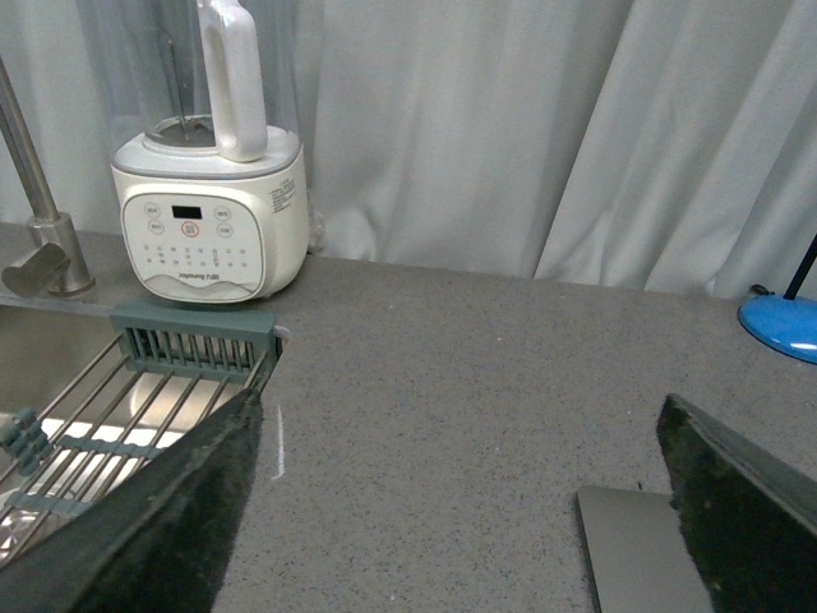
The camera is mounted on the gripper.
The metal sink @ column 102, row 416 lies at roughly 554 mm from the camera.
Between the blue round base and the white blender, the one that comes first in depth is the white blender.
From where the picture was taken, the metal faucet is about 584 mm away.
